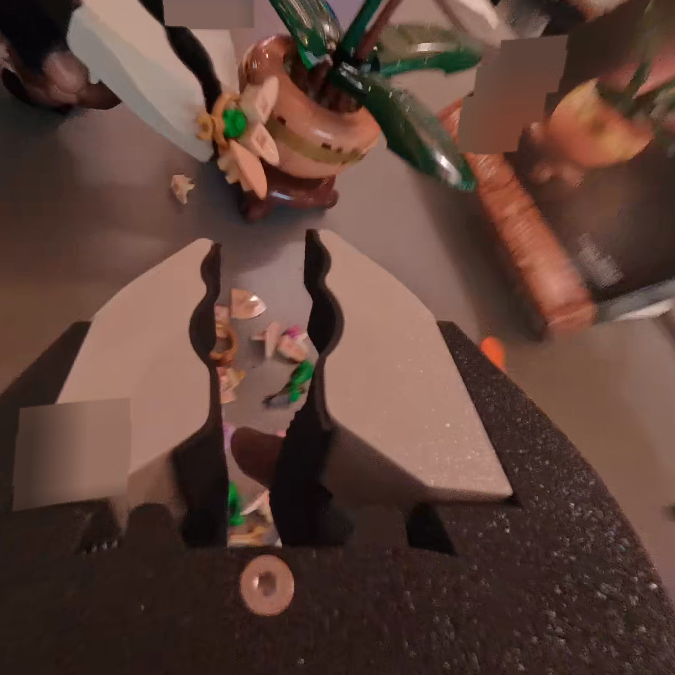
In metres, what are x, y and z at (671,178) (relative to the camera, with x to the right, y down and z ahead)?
(0.195, -0.099, 0.290)

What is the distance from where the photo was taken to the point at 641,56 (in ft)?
0.996

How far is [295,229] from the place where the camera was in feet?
0.867

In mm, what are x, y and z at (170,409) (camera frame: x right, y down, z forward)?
(-28, 11, 73)

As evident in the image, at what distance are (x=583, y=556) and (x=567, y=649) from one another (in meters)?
0.015

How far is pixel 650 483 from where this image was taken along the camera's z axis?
356 millimetres

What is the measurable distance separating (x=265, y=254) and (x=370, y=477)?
19.0 cm

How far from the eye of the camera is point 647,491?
349 mm

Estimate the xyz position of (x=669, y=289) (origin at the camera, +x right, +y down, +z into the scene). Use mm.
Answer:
(196, -34, 305)

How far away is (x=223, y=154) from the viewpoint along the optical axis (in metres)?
0.132

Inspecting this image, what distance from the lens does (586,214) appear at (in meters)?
0.306

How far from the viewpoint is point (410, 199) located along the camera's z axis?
34.8 centimetres

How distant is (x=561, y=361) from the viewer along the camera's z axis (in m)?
0.362

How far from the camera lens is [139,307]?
90mm

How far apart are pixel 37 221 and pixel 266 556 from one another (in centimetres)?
19.0
